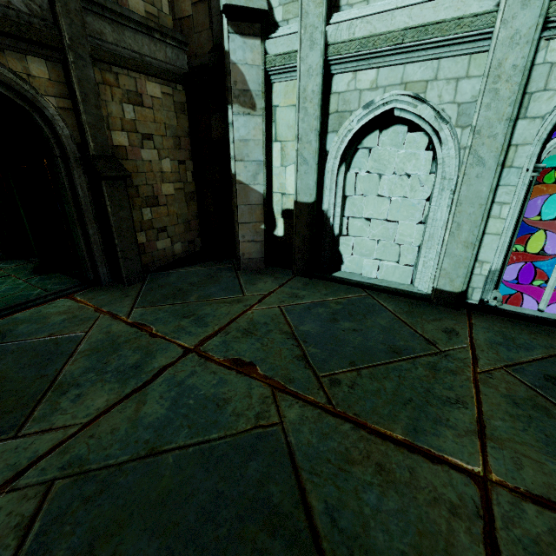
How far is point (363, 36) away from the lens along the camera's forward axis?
525cm

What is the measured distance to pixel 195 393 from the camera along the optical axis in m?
3.76

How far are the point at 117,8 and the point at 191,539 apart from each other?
9.11 meters

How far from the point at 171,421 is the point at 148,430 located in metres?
0.25

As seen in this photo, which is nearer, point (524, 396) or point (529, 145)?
point (524, 396)

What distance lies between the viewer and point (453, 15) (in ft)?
15.0

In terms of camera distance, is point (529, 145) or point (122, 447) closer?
point (122, 447)

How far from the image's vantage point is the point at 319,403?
3611 mm

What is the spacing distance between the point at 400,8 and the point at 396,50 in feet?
1.95

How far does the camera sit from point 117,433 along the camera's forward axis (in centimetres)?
321

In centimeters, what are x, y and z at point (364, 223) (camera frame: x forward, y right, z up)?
(709, 221, 139)

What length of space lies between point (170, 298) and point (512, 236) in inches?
283

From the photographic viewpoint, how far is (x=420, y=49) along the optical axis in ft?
16.3

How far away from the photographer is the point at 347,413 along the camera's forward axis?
3.46m

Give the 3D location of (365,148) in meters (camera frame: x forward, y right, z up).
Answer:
(6.50, 2.04, 3.04)

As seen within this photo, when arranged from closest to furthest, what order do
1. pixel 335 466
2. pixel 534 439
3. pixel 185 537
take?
pixel 185 537, pixel 335 466, pixel 534 439

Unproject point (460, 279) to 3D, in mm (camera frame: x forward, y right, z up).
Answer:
(5688, 3724, -27)

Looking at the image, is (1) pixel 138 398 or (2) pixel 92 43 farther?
(2) pixel 92 43

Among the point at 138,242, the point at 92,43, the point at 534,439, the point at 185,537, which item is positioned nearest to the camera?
the point at 185,537

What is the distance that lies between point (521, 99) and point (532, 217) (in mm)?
2110

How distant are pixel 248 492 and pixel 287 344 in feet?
7.75

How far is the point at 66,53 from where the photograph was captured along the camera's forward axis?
17.2ft

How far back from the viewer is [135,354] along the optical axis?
4.50 meters
